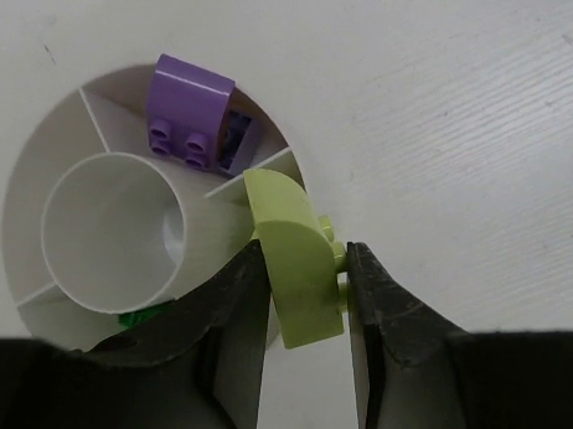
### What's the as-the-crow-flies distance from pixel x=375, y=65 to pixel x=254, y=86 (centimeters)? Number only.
7.5

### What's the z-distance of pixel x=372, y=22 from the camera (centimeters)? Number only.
28.4

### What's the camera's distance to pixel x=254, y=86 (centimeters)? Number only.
30.2

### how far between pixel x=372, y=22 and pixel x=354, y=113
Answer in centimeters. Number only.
5.6

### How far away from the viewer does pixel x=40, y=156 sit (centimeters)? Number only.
23.3

